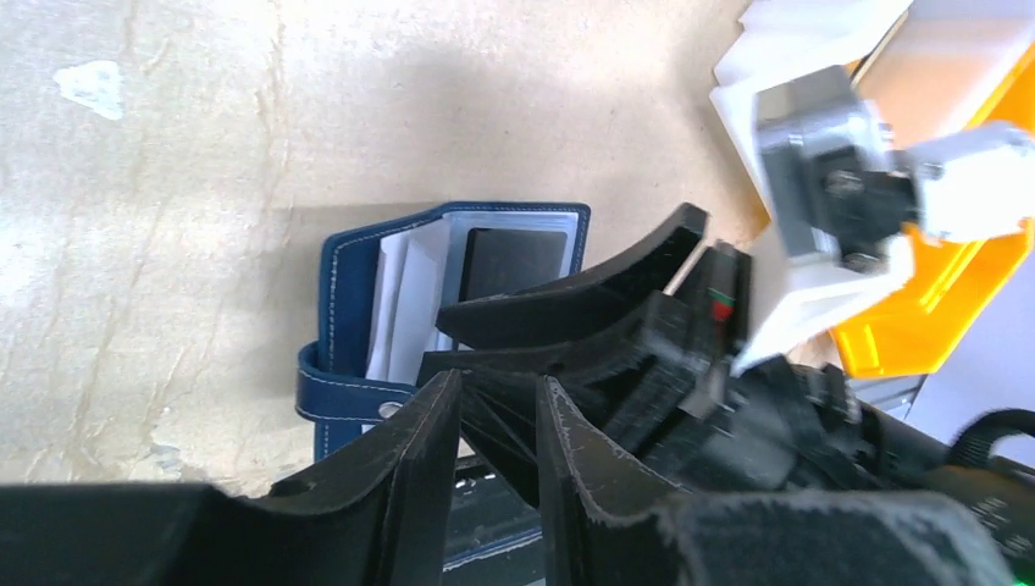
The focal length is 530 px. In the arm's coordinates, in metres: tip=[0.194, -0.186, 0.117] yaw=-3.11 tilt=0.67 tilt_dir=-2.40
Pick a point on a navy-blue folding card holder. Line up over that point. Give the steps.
Navy-blue folding card holder: pixel (472, 249)
Going straight down, the gripper lands at: (395, 279)
Gap right in the picture ~ 0.041 m
Gap up in the picture ~ 0.004 m
Picture right, in the arm's axes = (cos(yaw), sin(yaw)) = (cos(-3.11), sin(-3.11)) = (-1.000, -0.032)
Picture up, in the arm's axes = (-sin(yaw), cos(yaw)) = (0.032, -1.000)
Move = gap right * picture right + gap up * picture up = 0.041 * (-1.000, -0.032) + 0.004 * (0.032, -1.000) = (-0.041, -0.005) m
New position = tip + move = (0.194, -0.186) + (-0.041, -0.005) = (0.153, -0.191) m
Length of the move = sqrt((-0.041)**2 + (-0.005)**2) = 0.041 m
Lined up already (within 0.02 m)? 0.041 >= 0.02, so no
